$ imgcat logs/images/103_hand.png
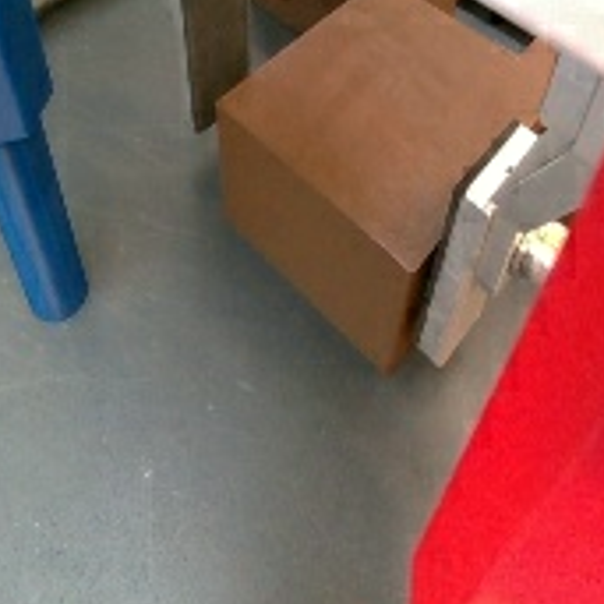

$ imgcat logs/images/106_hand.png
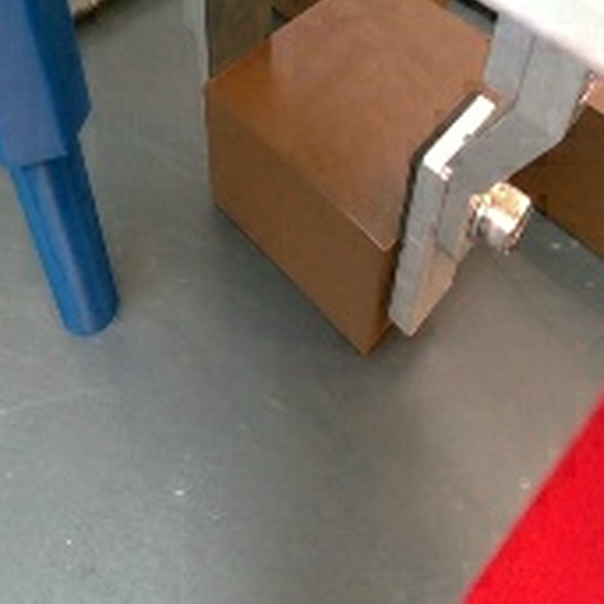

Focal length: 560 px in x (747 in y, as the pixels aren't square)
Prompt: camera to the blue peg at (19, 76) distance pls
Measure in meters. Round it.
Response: 0.09 m

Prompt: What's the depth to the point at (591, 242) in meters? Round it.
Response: 0.16 m

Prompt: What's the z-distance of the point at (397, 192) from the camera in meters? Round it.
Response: 0.15 m

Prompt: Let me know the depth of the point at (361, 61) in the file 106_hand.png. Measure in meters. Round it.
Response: 0.17 m

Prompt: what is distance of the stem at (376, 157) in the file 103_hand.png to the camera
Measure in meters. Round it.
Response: 0.13 m

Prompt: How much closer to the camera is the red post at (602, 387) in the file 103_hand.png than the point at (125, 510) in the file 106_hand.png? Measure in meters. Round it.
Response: 0.09 m

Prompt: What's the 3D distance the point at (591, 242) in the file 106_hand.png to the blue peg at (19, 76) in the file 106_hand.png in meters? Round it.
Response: 0.15 m

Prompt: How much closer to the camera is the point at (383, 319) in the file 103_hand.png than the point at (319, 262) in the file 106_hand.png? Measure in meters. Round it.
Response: 0.03 m

